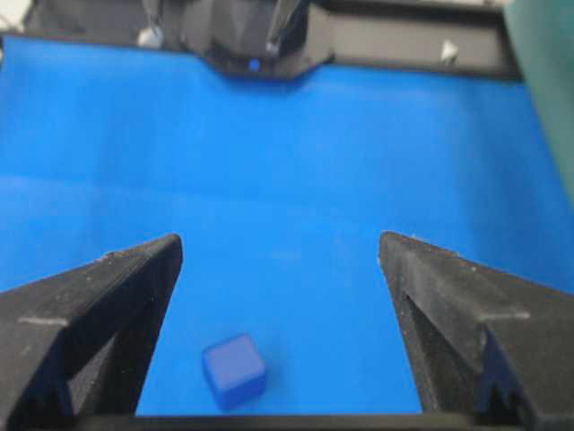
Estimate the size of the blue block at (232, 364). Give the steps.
Actual span ≈ 5.1 cm
Opposite edges: (223, 342), (248, 400)
Apparent span = √((248 - 223)² + (400 - 342)²) = 63 px
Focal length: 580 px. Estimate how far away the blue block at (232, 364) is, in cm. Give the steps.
Depth = focal length · actual span / apparent span = 580 · 5.1 / 63 = 47.0 cm
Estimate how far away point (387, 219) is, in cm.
60.4
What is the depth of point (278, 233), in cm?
57.9
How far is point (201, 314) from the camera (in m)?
0.51
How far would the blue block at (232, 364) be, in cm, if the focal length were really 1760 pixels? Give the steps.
Depth = focal length · actual span / apparent span = 1760 · 5.1 / 63 = 142.5 cm
